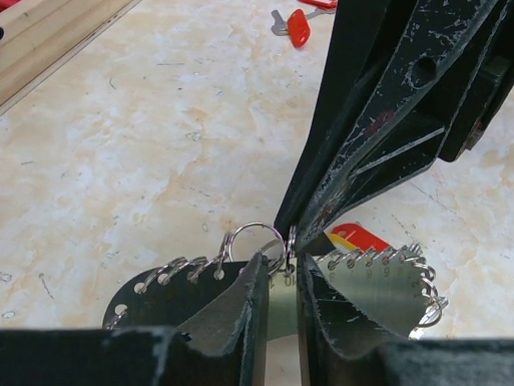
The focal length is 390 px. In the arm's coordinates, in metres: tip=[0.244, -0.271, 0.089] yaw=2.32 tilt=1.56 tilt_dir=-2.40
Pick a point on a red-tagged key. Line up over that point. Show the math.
Red-tagged key: at (299, 27)
Where the gripper would land: (283, 272)
Error right in the picture ≈ 0.016 m
Error up in the picture ≈ 0.310 m
Picture right, in the arm's axes = (cos(yaw), sin(yaw)) = (cos(2.32), sin(2.32)) = (-0.681, 0.732)
Picture up, in the arm's axes = (-sin(yaw), cos(yaw)) = (-0.732, -0.681)
Move = error right × picture right + error up × picture up = 0.016 × (-0.681, 0.732) + 0.310 × (-0.732, -0.681) = (-0.238, -0.199) m
Target = tip + move = (0.244, -0.271) + (-0.238, -0.199) = (0.006, -0.470) m
Length of the move = √((-0.238)² + (-0.199)²) = 0.310 m
Lined up before the move (within 0.02 m)? 0.310 ≥ 0.02, so no
